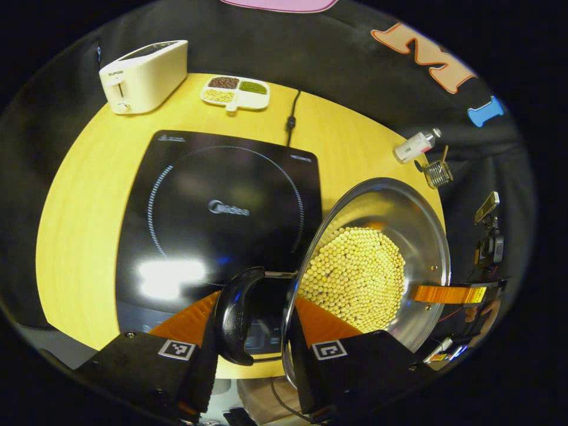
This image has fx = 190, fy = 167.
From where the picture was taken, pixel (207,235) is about 8 inches away.
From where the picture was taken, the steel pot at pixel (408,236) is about 9 inches away.
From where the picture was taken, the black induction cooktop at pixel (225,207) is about 9 inches away.
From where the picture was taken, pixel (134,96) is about 8 inches away.
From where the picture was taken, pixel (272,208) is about 10 inches away.
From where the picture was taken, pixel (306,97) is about 17 inches away.
